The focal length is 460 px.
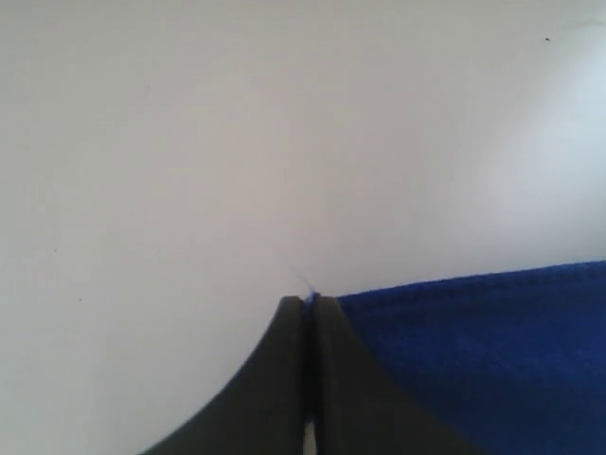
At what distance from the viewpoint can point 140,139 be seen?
0.216 meters

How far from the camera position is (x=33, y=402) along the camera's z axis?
0.154 m

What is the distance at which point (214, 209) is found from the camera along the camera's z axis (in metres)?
0.201

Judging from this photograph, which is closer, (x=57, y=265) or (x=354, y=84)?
(x=57, y=265)

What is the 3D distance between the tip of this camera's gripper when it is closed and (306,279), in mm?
70

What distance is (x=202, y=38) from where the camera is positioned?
259mm

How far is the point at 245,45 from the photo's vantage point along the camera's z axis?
260mm

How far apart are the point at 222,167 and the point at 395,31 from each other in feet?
0.480

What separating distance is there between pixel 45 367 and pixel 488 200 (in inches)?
7.71

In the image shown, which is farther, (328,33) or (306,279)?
(328,33)

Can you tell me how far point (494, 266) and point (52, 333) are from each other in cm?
17.6

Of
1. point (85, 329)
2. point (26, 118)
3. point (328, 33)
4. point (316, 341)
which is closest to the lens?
point (316, 341)

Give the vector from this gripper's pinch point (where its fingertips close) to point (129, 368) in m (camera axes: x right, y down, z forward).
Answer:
(-0.061, 0.024, 0.044)

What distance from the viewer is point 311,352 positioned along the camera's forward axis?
0.322ft

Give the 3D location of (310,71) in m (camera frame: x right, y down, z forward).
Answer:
(0.005, -0.074, 0.256)

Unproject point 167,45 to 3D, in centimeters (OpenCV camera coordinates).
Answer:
(-7.2, -8.6, 25.1)

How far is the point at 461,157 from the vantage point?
0.236 metres

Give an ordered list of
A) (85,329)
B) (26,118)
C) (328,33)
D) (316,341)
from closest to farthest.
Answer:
1. (316,341)
2. (85,329)
3. (26,118)
4. (328,33)

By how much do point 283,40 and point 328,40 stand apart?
26 millimetres

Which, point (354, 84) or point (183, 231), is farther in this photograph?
point (354, 84)

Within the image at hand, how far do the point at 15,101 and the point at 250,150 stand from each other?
110 mm

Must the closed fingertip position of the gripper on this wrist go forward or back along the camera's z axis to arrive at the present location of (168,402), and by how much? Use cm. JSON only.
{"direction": "forward", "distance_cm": 4.0}

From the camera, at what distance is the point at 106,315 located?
0.172 meters

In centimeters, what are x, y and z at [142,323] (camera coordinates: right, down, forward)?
(-5.8, 4.3, 17.2)

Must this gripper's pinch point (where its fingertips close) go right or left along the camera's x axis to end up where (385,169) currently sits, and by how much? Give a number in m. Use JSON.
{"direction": "right", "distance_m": 0.039}

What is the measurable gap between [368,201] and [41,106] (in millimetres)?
157

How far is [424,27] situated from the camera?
290 mm
